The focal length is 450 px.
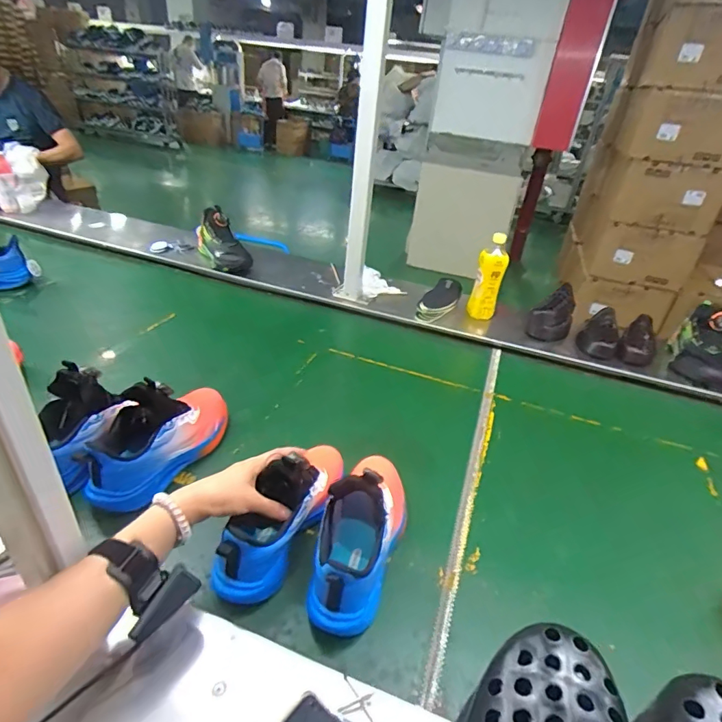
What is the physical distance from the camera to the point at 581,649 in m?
0.265

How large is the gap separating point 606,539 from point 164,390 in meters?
0.692

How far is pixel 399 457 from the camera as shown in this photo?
0.788 m

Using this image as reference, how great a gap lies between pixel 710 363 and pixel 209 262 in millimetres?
1269

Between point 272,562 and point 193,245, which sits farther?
point 193,245

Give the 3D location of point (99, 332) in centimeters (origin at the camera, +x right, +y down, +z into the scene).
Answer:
(-59.4, -6.5, 101.9)

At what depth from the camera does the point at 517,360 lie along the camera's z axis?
1.063m

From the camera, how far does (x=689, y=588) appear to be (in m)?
0.620

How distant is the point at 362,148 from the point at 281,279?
0.401m

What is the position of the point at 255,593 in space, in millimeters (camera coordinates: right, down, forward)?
(-120, 267, 514)

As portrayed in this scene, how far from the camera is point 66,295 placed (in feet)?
3.746

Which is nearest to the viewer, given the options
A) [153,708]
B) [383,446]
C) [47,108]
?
[153,708]

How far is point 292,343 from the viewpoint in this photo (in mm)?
988

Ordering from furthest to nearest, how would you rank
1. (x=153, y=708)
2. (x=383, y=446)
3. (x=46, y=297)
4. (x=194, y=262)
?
(x=194, y=262) > (x=46, y=297) > (x=383, y=446) > (x=153, y=708)

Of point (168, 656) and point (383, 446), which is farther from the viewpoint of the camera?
point (383, 446)

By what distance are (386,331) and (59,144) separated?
2.191 meters

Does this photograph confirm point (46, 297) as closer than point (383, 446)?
No

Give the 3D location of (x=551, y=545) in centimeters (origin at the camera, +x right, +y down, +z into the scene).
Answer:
(27.5, 26.7, 64.9)

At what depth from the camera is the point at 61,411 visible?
64.8 centimetres

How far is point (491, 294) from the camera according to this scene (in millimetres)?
1134

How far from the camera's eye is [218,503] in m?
0.486

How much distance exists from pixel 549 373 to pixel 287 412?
1.982ft

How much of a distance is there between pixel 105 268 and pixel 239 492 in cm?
118.8
